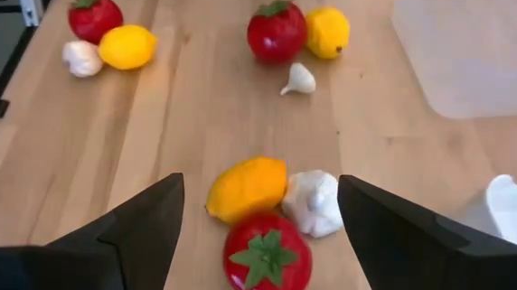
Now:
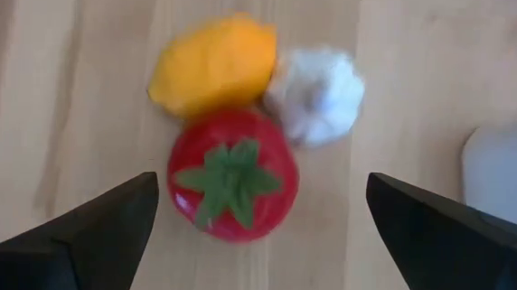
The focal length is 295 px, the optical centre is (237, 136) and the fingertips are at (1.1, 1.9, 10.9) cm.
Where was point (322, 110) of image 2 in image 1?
[320, 209]
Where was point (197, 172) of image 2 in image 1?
[244, 254]
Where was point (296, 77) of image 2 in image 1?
[301, 188]
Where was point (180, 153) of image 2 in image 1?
[231, 243]
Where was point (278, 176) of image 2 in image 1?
[295, 252]
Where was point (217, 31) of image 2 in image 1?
[248, 167]
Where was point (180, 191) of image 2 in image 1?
[234, 270]
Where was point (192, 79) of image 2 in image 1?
[235, 197]
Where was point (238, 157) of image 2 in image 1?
[268, 242]
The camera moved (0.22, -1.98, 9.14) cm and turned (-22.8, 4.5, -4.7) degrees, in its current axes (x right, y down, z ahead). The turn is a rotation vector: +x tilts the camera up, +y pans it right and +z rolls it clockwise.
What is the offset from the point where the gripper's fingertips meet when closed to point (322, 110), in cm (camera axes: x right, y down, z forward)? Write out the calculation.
Same point in image 1: (320, 209)
Lens distortion: small
Without the rotation = (320, 209) rotated by (22.8, -4.5, 4.7) degrees = (293, 95)
Parallax in x = 293 − 322 = -29 px
Pixels from centre = 293 − 237 = 56 px
Depth = (focal length × move right − pixels from centre × move ahead) / parallax = (295 × 0.22 − 56 × 9.14) / (-29) = (64.9 − 511.84) / (-29) = -446.94 / (-29) = 15.4 cm
Right of the camera = (x − centre x) × depth / focal length = (322 − 237) × 15.4 / 295 = 4.4 cm
Down from the camera = (y − centre y) × depth / focal length = (110 − 136) × 15.4 / 295 = -1.4 cm
From the fingertips = (right, down, depth) − fingertips = (4.4, -1.4, 15.4) − (1.1, 1.9, 10.9) = (3.3, -3.3, 4.5) cm
Would closing now pinch that exact spot? no
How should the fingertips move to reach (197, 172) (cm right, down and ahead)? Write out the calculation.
Same point in image 1: (244, 254)
Lens distortion: small
Without the rotation = (244, 254) rotated by (22.8, -4.5, 4.7) degrees = (216, 130)
Parallax in y = 130 − 172 = -42 px
Pixels from centre = 130 − 136 = -6 px
Depth = (focal length × move down − pixels from centre × move ahead) / parallax = (295 × (-1.98) − (-6) × 9.14) / (-42) = (-584.1 − (-54.84)) / (-42) = -529.26 / (-42) = 12.6 cm
Right of the camera = (x − centre x) × depth / focal length = (197 − 237) × 12.6 / 295 = -1.7 cm
Down from the camera = (y − centre y) × depth / focal length = (172 − 136) × 12.6 / 295 = 1.5 cm
From the fingertips = (right, down, depth) − fingertips = (-1.7, 1.5, 12.6) − (1.1, 1.9, 10.9) = (-2.8, -0.4, 1.7) cm
Would closing now pinch that exact spot? no
